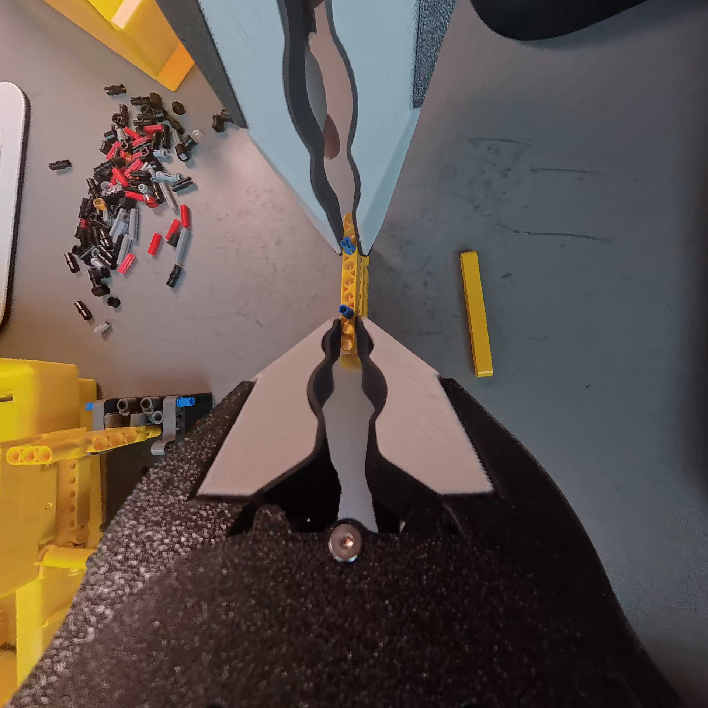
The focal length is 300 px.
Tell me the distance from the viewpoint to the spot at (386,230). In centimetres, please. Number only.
18.6
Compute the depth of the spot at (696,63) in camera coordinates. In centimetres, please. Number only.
15.8
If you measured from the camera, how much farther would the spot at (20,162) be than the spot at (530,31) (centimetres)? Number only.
7.4
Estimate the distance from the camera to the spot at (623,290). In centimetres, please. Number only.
15.8
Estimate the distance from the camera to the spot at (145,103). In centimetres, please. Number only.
22.6
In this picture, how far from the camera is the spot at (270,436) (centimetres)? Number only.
7.7
